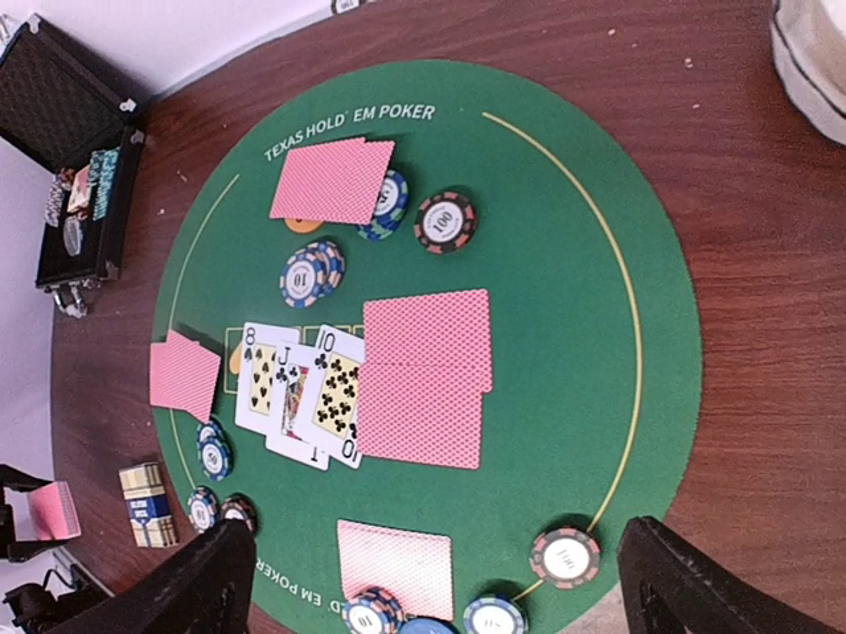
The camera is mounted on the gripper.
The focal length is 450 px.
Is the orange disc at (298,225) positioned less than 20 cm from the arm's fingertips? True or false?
false

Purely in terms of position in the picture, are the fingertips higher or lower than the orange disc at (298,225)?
lower

